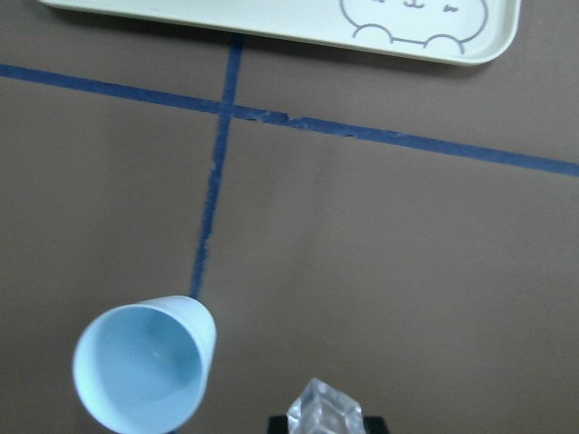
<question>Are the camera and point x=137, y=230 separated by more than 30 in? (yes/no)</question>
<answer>No.</answer>
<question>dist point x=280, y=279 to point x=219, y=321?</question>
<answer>5.8 cm.</answer>
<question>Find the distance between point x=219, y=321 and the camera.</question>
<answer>32.4 cm.</answer>
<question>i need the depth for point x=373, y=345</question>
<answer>32.2 cm.</answer>
